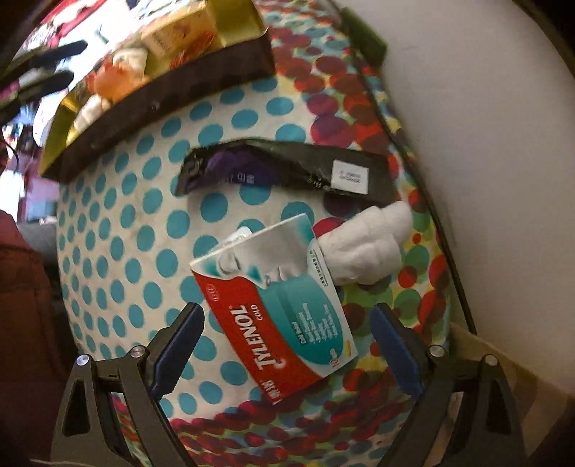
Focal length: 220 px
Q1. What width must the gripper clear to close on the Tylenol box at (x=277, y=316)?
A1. 6.8 cm

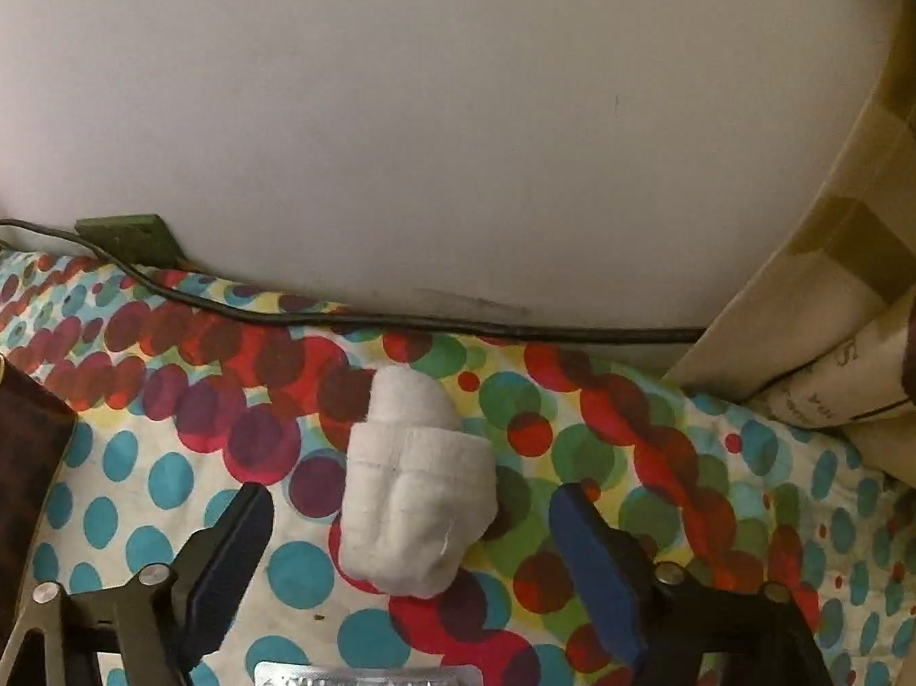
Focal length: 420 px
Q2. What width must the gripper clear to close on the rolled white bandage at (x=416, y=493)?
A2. 4.3 cm

